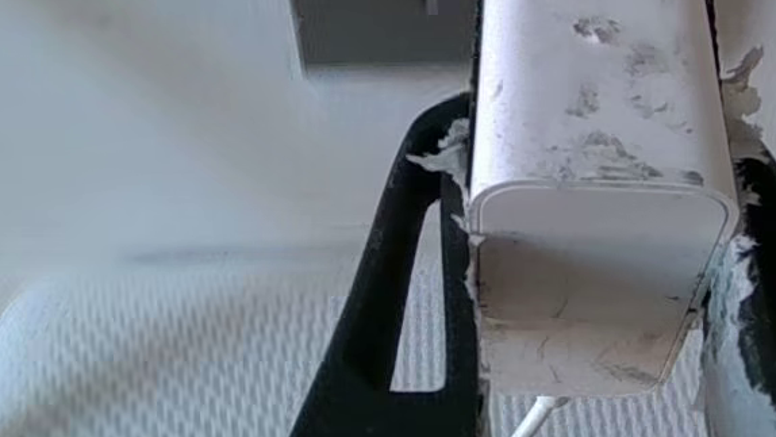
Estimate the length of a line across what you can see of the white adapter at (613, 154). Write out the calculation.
Physical size: about 2.7 cm
Endpoints: (472, 154), (729, 154)
Size in the image = 729 - 472 = 257 px
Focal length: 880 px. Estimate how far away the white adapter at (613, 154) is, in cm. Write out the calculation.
Distance = focal length * physical size / size in the image = 880 * 2.7 / 257 = 9.2 cm
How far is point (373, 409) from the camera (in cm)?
7.8
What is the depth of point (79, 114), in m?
0.221
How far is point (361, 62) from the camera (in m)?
0.207
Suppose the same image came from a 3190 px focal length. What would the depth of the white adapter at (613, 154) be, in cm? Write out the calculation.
Distance = focal length * physical size / size in the image = 3190 * 2.7 / 257 = 33.5 cm
